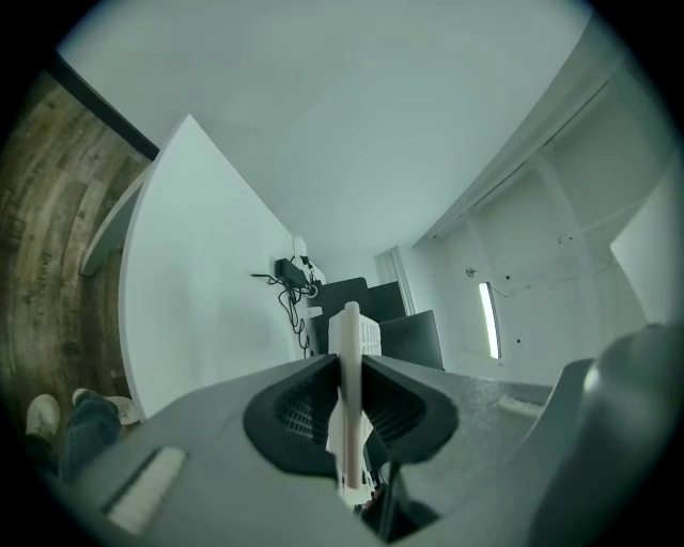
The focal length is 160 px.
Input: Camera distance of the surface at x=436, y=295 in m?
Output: approx. 2.87 m
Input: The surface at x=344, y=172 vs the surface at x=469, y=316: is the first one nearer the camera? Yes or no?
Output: yes
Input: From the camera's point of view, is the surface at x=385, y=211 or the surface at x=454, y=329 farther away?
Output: the surface at x=454, y=329
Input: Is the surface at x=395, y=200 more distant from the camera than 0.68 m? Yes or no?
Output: yes
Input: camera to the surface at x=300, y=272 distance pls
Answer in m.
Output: approx. 0.49 m
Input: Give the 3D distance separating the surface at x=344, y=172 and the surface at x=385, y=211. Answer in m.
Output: approx. 0.76 m
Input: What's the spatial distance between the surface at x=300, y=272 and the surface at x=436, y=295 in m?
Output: approx. 3.10 m
